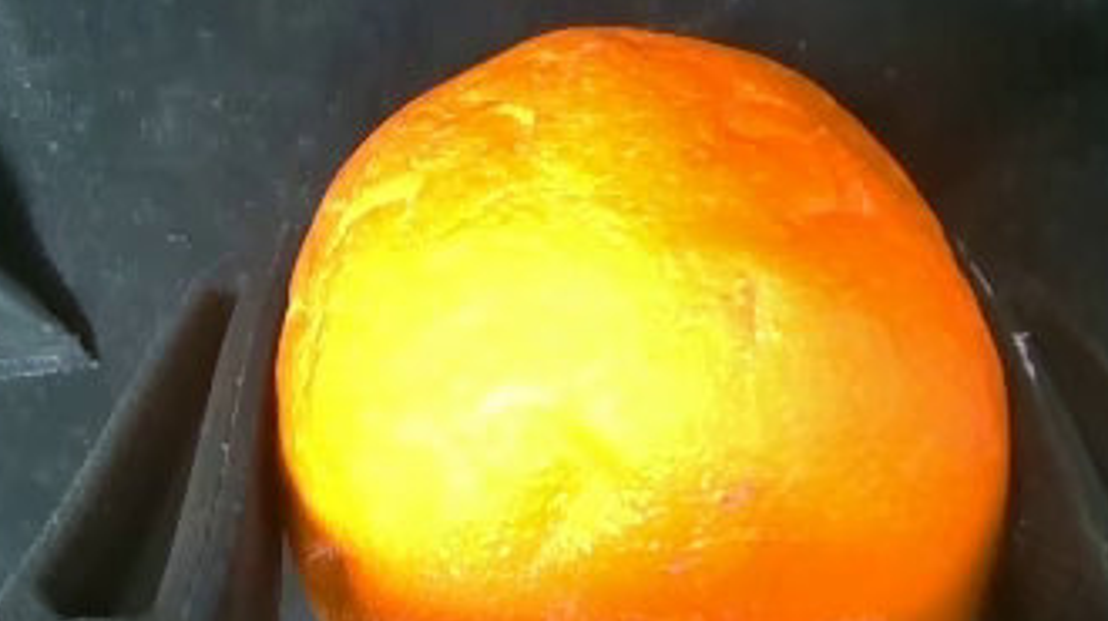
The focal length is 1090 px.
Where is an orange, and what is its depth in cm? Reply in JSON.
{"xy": [639, 401], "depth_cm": 7.9}
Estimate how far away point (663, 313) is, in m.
0.080
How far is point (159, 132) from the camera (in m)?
0.137
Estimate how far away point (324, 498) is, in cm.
8.9
